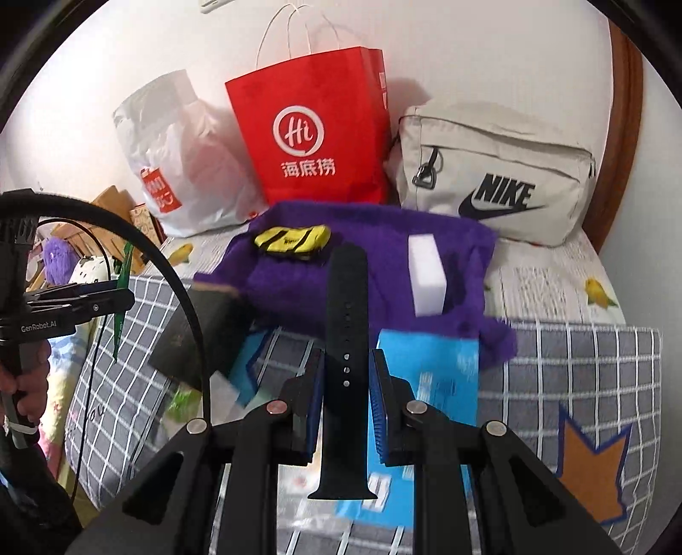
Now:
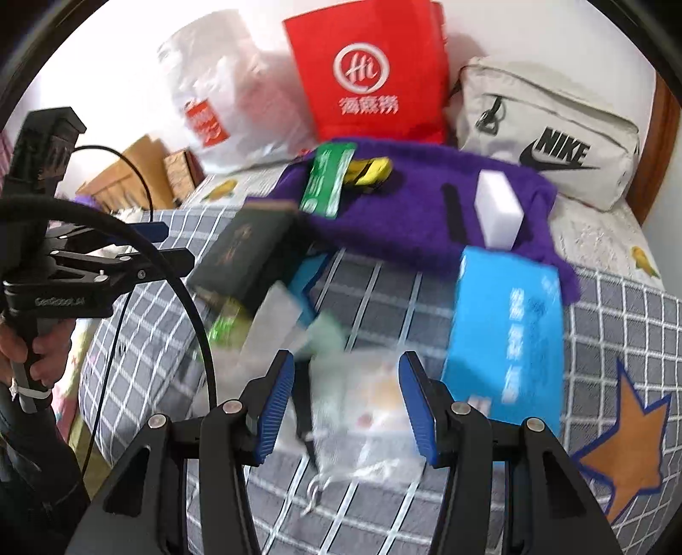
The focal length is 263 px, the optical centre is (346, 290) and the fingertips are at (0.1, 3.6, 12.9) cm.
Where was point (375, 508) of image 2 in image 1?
[316, 552]
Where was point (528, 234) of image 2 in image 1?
[462, 292]
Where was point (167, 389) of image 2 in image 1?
[142, 449]
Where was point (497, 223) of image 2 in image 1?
[421, 293]
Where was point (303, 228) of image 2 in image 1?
[244, 307]
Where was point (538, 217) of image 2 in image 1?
[473, 274]
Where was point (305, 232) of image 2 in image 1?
[246, 311]
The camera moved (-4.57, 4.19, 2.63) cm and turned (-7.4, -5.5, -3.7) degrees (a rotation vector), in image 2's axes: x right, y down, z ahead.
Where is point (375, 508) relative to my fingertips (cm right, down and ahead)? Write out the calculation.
In image 1: (316, 552)
Lens distortion: too large to triangulate
Depth ≈ 14.4 cm
Right of the camera ≈ 2.1 cm
Down from the camera ≈ 16.1 cm
From the fingertips = (right, down, depth) - fingertips = (2.1, 16.1, 14.4) - (0.1, 3.6, 12.9) = (2.0, 12.5, 1.5) cm
Is that point where the fingertips would close? no
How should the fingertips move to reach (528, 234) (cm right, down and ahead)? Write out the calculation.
In image 1: (462, 292)
Lens distortion: too large to triangulate
Depth ≈ 23.3 cm
Right of the camera ≈ 19.9 cm
Down from the camera ≈ -6.2 cm
From the fingertips = (right, down, depth) - fingertips = (19.9, -6.2, 23.3) - (0.1, 3.6, 12.9) = (19.8, -9.8, 10.4) cm
Is that point where the fingertips would close? no
